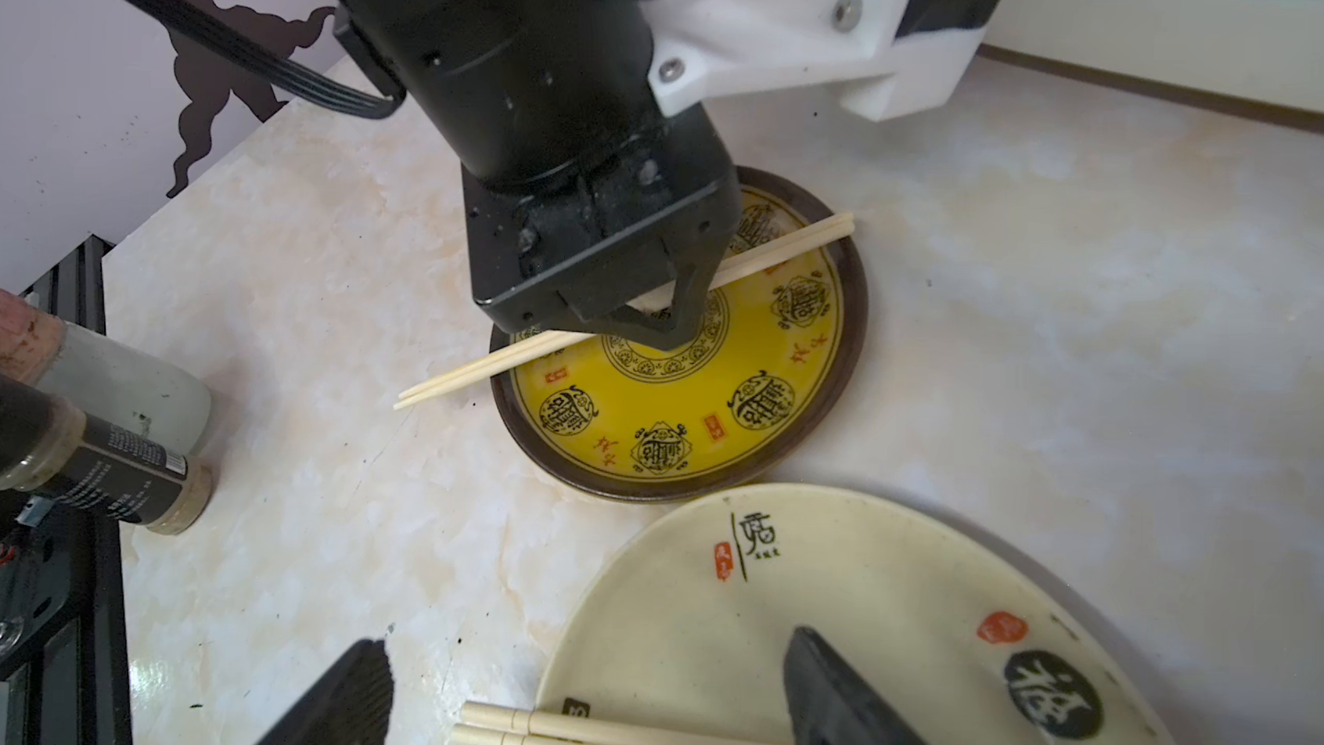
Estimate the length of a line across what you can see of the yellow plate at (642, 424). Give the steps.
Actual size ≈ 12.4 cm
Opposite edges: (535, 461), (864, 331)
Size in the image = √((864 − 535)² + (461 − 331)²) = 354 px
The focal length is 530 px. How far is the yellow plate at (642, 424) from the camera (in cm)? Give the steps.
Depth = focal length × actual size / size in the image = 530 × 12.4 / 354 = 18.6 cm
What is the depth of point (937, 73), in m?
0.139
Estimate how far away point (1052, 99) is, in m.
0.215
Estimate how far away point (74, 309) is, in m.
0.452
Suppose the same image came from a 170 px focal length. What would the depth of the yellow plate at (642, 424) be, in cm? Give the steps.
Depth = focal length × actual size / size in the image = 170 × 12.4 / 354 = 6.0 cm
